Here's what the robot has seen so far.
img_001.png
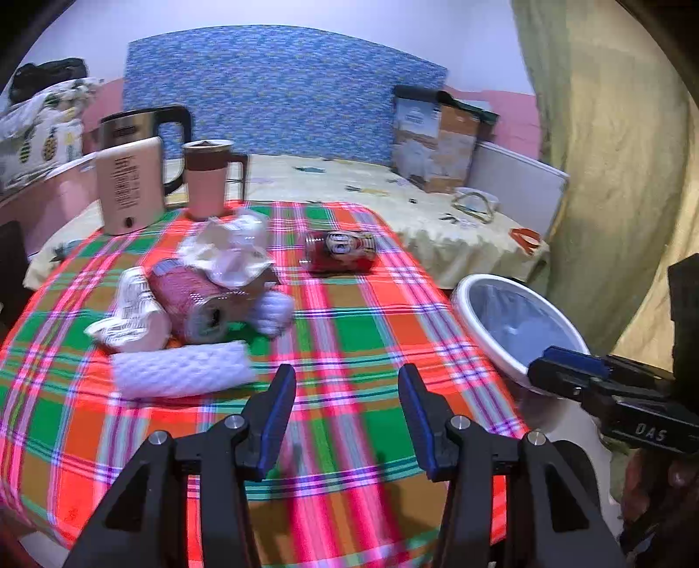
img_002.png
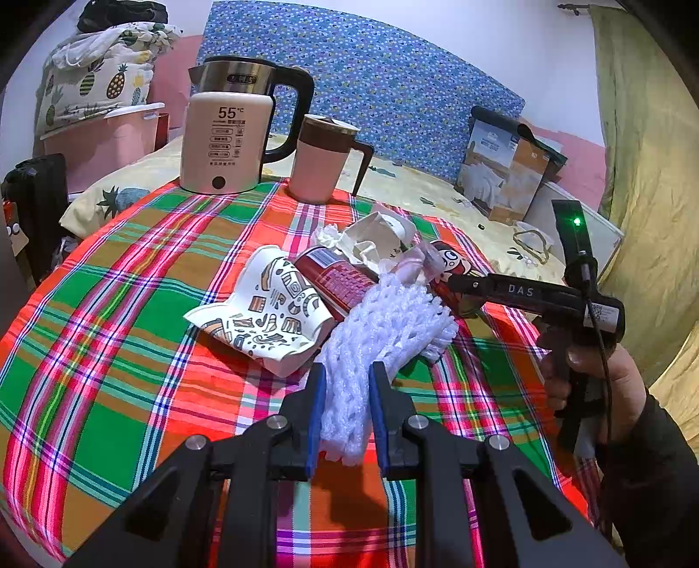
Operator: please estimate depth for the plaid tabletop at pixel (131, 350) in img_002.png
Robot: ~0.136 m
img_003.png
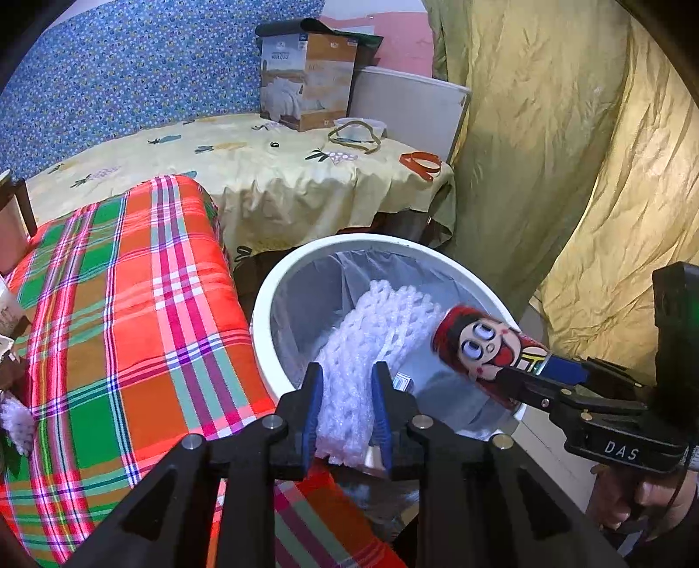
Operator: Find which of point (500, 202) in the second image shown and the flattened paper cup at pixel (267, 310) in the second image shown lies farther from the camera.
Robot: Point (500, 202) in the second image shown
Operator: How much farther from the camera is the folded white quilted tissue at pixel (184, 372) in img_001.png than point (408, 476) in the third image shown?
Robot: 0.090 m
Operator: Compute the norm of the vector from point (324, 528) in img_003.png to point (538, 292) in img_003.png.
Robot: ~1.128 m
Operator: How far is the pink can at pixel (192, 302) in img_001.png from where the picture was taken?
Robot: ~0.183 m
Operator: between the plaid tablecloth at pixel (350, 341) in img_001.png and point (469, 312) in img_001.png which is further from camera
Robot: Point (469, 312) in img_001.png
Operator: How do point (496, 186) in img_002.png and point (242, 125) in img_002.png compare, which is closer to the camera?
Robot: Point (242, 125) in img_002.png
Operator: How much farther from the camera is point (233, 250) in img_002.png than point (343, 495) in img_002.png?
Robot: ~0.135 m
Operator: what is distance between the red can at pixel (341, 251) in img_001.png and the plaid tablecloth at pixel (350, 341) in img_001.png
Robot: ~0.113 m
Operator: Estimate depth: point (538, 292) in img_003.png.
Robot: ~0.893 m
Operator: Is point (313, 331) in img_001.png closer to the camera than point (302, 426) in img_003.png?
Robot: Nope
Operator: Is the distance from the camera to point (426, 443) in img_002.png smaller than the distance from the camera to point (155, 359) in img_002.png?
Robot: Yep
